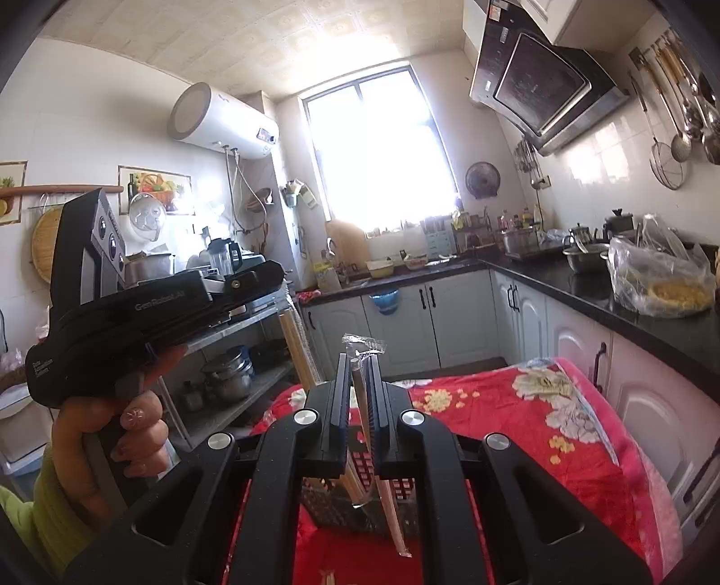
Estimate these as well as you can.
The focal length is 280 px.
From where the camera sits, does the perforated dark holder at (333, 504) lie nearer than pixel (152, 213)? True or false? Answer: True
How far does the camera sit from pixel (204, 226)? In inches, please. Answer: The depth is 62.4 in.
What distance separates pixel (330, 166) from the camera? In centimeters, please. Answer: 232.7 cm, roughly.
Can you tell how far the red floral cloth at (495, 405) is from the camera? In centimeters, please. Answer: Looks like 48.3 cm.
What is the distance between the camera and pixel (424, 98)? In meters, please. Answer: Looks like 1.993 m.
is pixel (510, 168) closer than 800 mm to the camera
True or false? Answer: False
